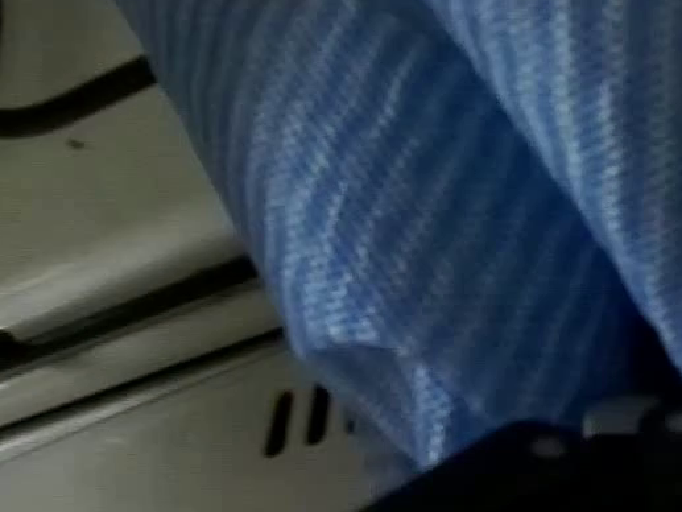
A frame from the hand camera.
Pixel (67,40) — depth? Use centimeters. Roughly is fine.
27 centimeters
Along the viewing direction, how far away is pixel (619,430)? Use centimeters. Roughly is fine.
13 centimeters
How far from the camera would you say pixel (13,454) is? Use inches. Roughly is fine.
11 inches
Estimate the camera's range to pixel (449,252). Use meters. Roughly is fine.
0.16 meters
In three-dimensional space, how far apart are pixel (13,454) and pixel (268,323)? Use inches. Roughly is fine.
3 inches
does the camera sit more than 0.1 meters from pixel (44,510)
yep
